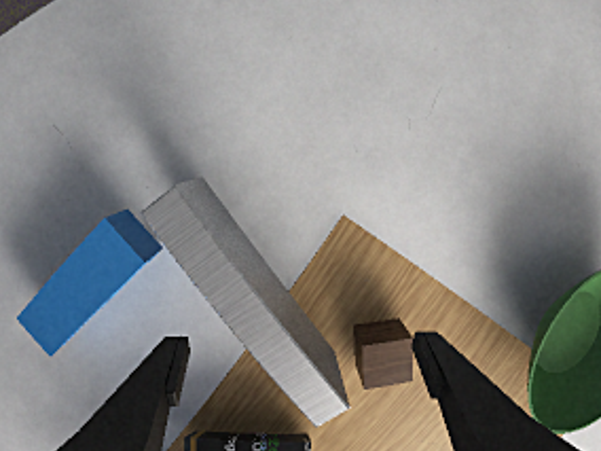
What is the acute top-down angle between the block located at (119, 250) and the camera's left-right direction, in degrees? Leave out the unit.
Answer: 42
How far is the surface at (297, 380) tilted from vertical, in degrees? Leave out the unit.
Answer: 90
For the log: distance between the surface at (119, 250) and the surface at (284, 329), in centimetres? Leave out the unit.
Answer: 7.7
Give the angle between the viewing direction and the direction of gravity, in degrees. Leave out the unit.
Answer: 10
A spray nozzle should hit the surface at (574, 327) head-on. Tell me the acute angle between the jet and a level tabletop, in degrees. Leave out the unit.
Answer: 90
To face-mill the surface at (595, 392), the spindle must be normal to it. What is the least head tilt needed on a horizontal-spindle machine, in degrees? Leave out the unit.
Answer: 35
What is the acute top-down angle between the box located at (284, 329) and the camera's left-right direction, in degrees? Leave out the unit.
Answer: 55
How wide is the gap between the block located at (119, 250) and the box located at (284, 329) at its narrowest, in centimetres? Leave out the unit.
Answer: 2.1
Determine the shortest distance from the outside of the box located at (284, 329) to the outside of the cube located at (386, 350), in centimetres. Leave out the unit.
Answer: 1.0
